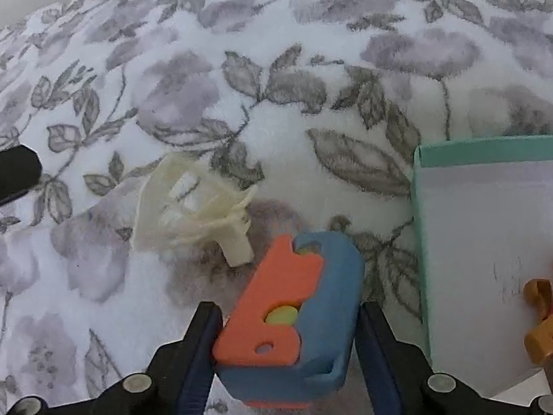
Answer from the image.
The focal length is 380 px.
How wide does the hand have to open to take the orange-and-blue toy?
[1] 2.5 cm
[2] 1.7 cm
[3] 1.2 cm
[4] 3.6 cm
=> 4
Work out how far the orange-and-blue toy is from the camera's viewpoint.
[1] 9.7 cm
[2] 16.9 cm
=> 1
